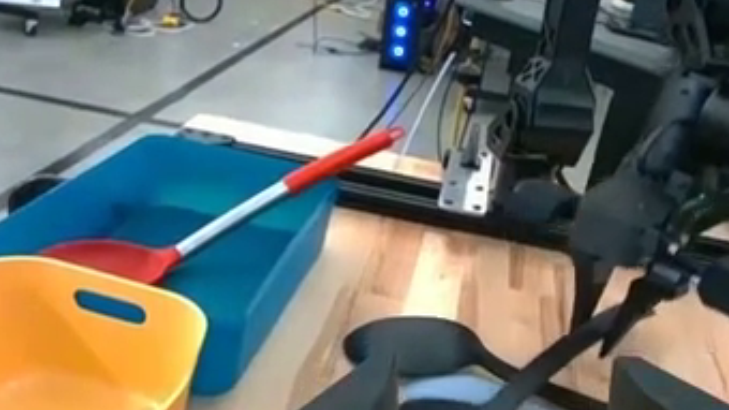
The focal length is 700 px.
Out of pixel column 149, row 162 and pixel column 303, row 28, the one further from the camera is pixel column 303, row 28.
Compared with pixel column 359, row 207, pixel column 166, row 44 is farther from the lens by 3478 mm.
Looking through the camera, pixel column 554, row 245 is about 697 mm away.
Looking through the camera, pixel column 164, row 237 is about 629 mm away.
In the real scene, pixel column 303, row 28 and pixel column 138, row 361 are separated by 4654 mm, point to point.
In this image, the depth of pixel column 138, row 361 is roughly 429 mm.
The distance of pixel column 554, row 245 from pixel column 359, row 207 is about 205 mm.
